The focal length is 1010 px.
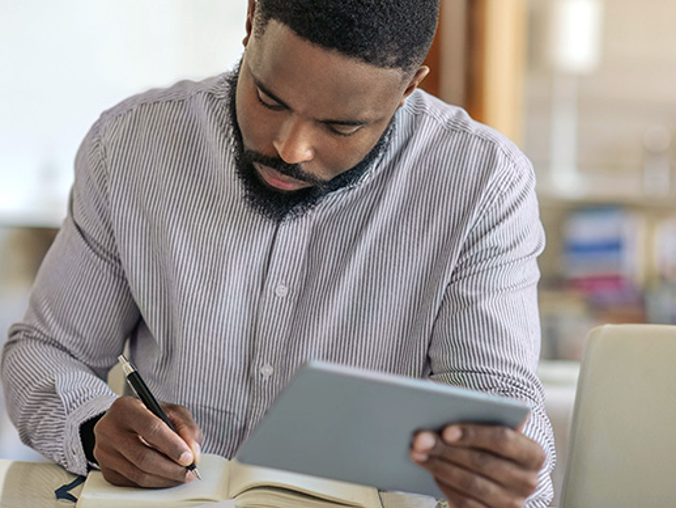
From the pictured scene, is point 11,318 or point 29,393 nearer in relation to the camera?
point 29,393

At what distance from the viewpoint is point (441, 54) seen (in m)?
3.81

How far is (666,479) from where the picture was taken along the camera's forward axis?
3.72 ft

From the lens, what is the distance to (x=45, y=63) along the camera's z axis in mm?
3207

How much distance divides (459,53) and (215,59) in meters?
0.98

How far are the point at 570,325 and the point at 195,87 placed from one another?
3.29 metres

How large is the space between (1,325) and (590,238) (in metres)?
2.55

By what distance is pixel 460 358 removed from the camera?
48.3 inches

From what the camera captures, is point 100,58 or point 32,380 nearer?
point 32,380

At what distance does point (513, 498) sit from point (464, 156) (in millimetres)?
553

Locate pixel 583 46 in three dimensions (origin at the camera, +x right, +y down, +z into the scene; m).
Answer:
(1.08, -0.91, 4.41)

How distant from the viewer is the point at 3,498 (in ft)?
3.39

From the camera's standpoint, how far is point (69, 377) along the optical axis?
4.22 feet

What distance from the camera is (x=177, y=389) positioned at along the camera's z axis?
1.35 metres

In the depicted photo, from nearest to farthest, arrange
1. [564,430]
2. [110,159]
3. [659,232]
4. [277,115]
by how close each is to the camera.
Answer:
[277,115] < [110,159] < [564,430] < [659,232]

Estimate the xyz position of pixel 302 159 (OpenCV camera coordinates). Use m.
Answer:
(-0.04, -0.11, 1.15)

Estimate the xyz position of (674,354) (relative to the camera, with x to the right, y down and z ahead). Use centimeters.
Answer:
(38, 11, 114)

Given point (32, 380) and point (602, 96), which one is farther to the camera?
point (602, 96)

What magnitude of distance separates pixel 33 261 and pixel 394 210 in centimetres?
220

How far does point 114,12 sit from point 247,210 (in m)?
2.45

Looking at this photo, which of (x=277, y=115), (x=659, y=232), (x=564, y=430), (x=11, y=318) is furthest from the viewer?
(x=659, y=232)

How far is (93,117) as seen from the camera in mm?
3549

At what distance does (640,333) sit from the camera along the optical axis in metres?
1.15
